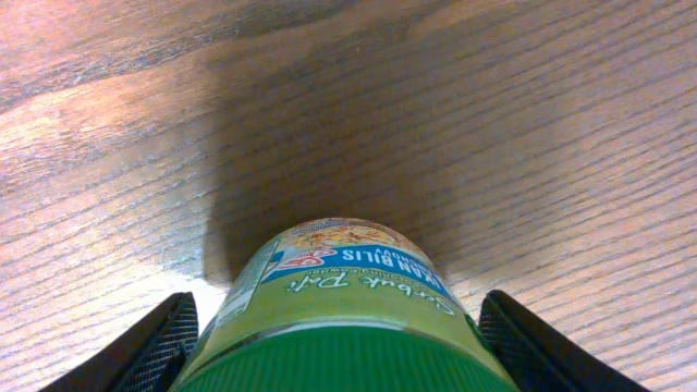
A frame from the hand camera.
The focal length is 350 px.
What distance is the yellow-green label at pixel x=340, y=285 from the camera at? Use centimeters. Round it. 7
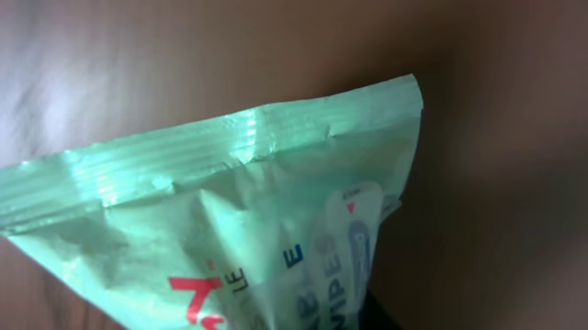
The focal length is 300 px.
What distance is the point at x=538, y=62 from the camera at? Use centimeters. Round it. 17
